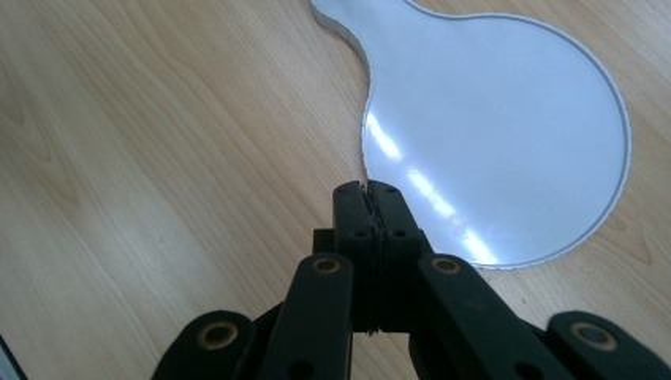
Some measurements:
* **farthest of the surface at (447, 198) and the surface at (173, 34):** The surface at (173, 34).
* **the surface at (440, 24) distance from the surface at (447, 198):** 0.120m.
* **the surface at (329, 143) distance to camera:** 0.241m.
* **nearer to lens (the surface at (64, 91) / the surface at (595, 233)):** The surface at (595, 233).
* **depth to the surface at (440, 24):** 0.234m.
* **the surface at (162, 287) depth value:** 0.240m.
